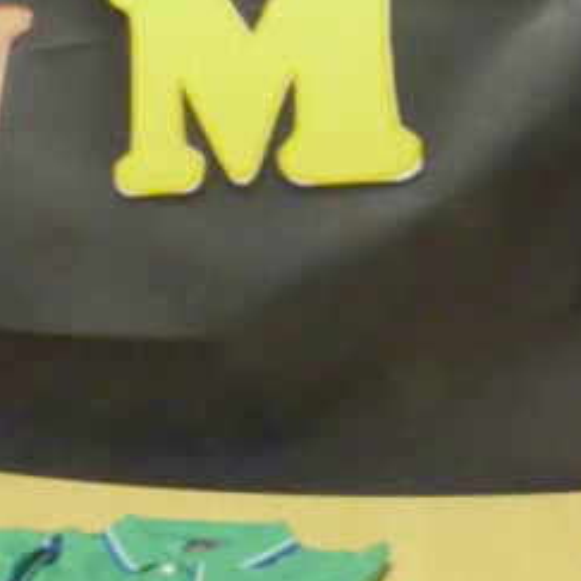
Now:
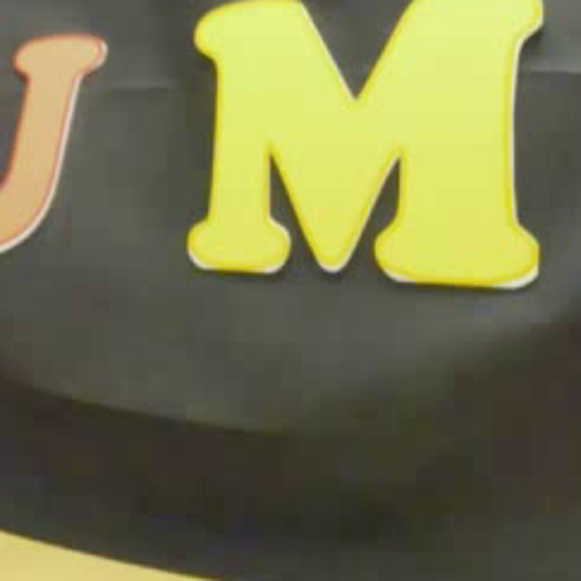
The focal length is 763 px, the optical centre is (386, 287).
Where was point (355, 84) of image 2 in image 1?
[251, 22]
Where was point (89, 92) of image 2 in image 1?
[17, 54]
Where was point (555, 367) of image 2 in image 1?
[445, 250]
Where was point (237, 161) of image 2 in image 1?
[153, 98]
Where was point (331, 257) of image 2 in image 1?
[241, 172]
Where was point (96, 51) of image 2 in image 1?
[21, 18]
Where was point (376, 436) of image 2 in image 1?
[292, 331]
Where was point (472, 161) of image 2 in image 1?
[357, 77]
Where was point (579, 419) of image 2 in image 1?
[473, 298]
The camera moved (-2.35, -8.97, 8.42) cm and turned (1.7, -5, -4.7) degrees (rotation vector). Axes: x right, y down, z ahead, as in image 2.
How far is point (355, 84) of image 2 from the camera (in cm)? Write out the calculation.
Same point in image 1: (251, 22)
Lens distortion: too large to triangulate
Depth: about 70.7 cm
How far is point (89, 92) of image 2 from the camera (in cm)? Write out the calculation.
Same point in image 1: (17, 54)
Lens distortion: too large to triangulate
Depth: about 79.2 cm
